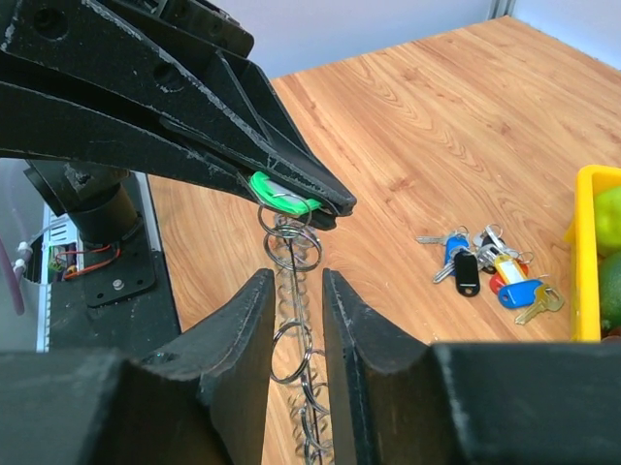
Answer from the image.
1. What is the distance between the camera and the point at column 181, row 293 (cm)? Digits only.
41.8
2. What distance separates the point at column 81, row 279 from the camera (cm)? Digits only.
43.2
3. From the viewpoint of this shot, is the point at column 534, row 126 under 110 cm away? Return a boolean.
true
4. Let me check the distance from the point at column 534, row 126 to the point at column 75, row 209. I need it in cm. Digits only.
56.4
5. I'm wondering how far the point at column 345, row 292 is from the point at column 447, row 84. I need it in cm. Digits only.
61.4
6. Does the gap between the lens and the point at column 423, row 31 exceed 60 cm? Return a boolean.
true
